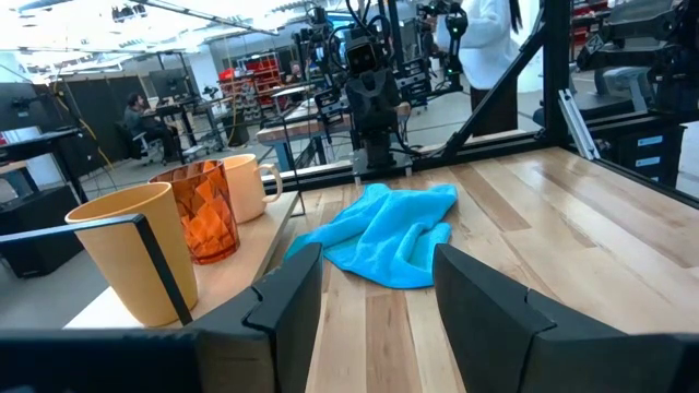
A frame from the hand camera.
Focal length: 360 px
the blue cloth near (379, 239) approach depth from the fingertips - 33.4 centimeters
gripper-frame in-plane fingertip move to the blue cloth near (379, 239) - right: 2.6 centimeters; down: 15.7 centimeters
